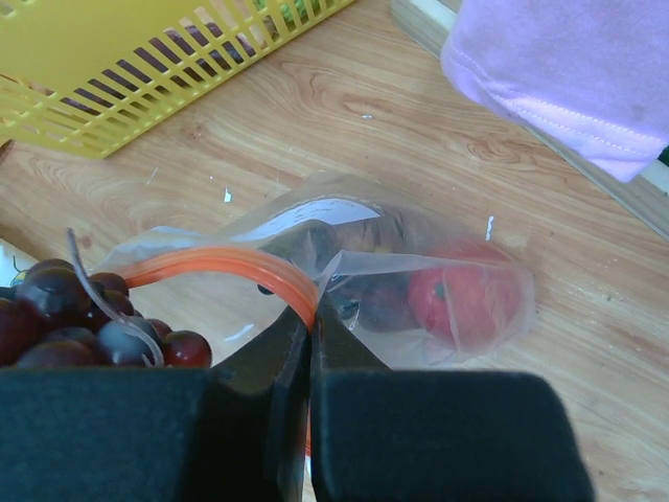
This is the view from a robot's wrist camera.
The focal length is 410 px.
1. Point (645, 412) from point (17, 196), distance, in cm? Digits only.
66.3
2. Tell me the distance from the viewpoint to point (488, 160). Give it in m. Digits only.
0.362
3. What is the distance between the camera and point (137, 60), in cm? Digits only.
33.7
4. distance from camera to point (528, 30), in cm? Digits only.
13.9
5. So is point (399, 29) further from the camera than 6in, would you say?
Yep.
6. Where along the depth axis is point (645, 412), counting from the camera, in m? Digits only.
0.312
